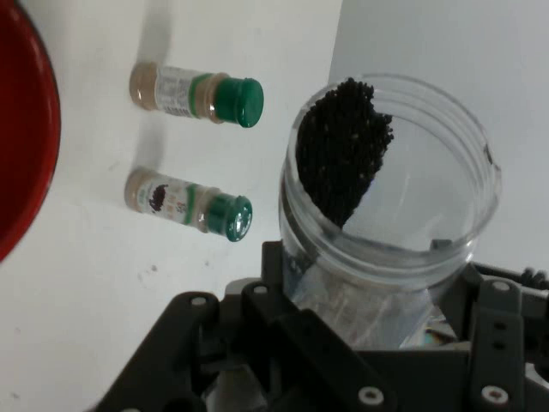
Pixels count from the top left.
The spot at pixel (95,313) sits 0.430 m from the camera.
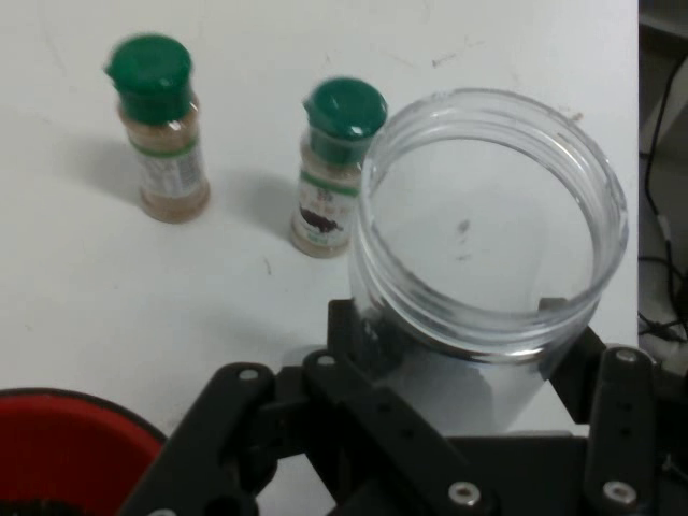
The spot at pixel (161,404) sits 0.316 m from the camera.
